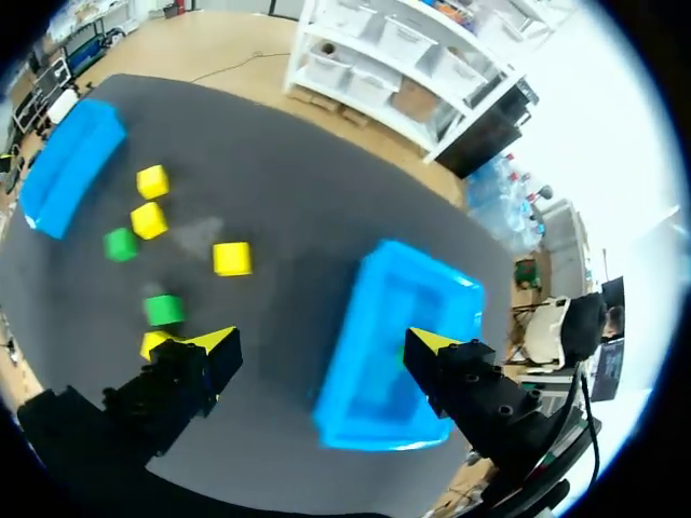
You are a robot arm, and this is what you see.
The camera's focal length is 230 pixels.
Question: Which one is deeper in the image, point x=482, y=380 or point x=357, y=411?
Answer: point x=357, y=411

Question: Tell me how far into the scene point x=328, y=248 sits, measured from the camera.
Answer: 28.7 cm

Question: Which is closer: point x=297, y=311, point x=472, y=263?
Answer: point x=297, y=311

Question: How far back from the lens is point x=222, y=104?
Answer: 30.2 cm

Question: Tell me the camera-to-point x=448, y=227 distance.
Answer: 35.8 cm

